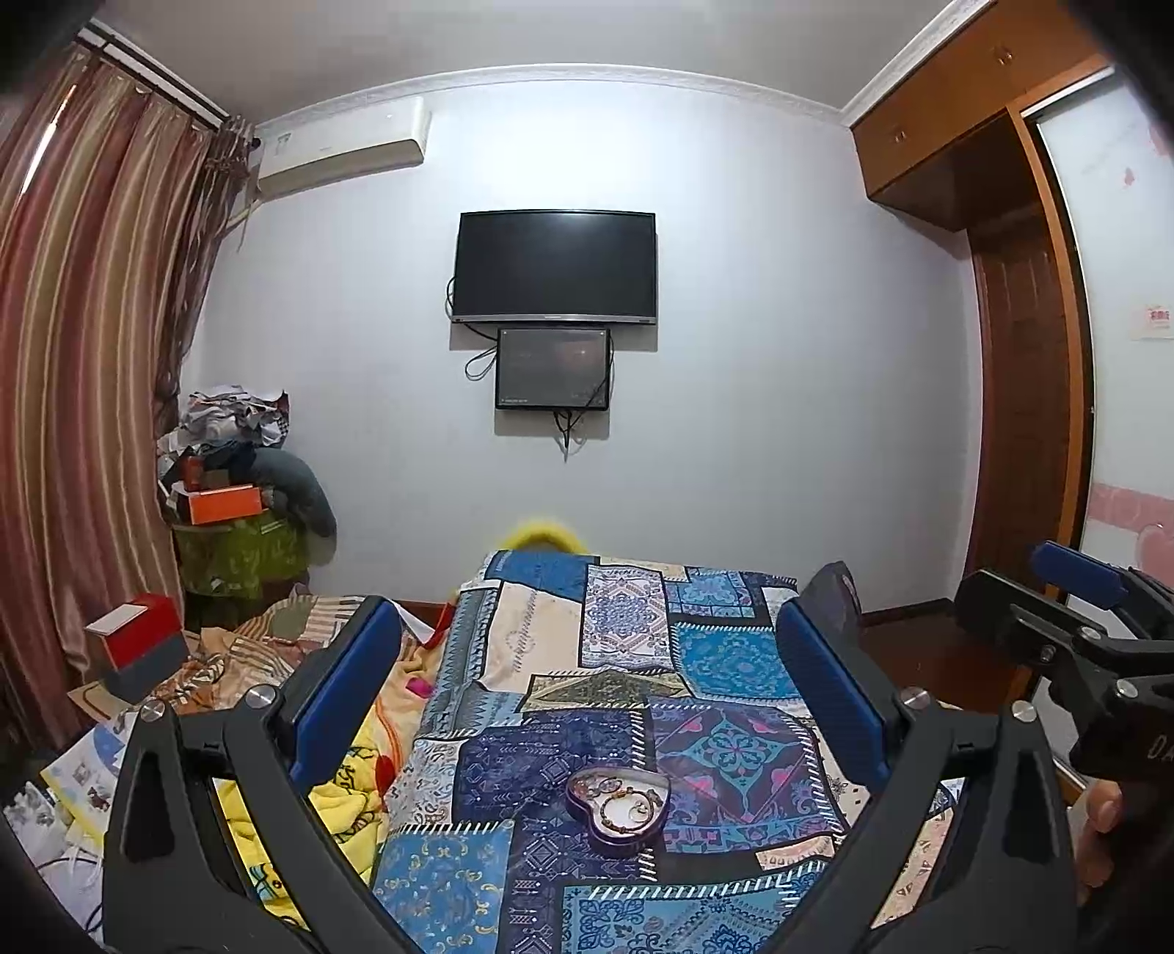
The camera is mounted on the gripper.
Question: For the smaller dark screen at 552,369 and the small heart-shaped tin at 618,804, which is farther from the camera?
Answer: the smaller dark screen

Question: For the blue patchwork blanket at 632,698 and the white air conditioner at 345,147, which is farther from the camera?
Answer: the white air conditioner

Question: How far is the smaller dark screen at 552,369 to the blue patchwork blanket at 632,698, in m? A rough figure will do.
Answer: approximately 1.19 metres

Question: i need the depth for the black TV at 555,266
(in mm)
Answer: approximately 1476 millimetres

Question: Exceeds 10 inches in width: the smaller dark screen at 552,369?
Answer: yes

